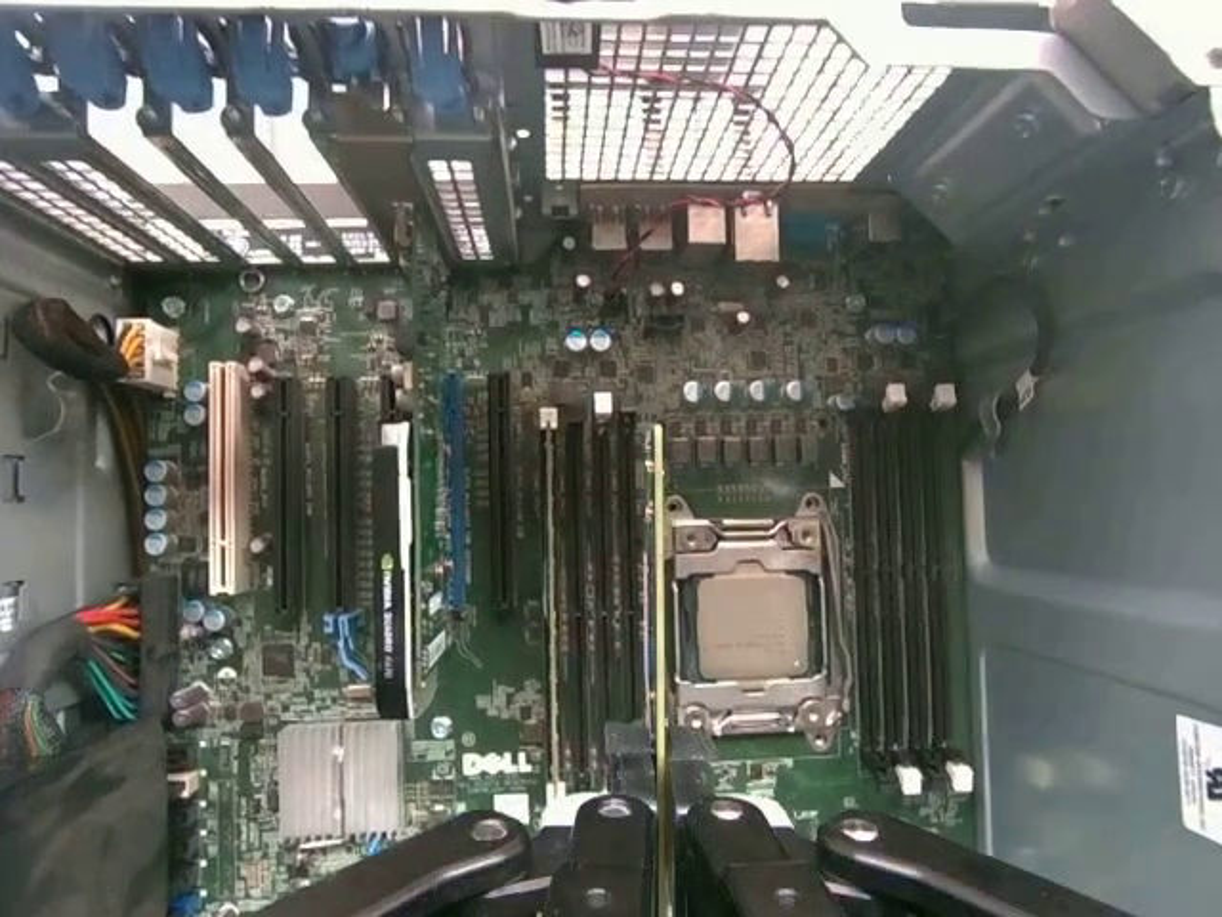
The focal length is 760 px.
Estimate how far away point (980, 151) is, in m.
0.222
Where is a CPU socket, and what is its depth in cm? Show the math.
Position in the image: (760, 639)
Edge pixels: (755, 520), (764, 732)
Size in the image = sqrt((764 - 755)^2 + (732 - 520)^2) = 212 px
Real size ≈ 8.3 cm
Depth = focal length * real size / size in the image = 760 * 8.3 / 212 = 29.8 cm
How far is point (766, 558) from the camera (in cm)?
29.6
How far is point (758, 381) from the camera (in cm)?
29.8
